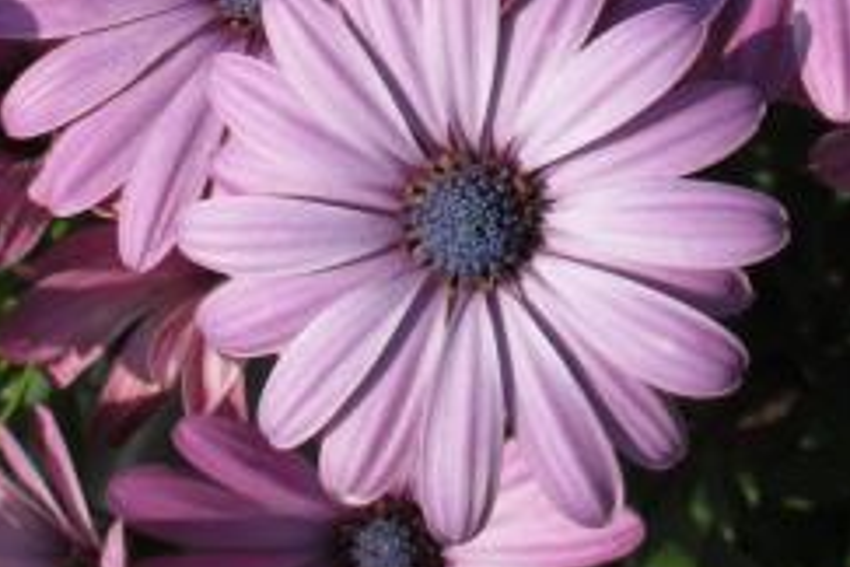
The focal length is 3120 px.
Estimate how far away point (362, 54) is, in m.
0.296
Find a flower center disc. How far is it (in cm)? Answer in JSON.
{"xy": [473, 218], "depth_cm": 30.0}
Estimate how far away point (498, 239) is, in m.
0.300
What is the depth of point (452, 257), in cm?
30.0
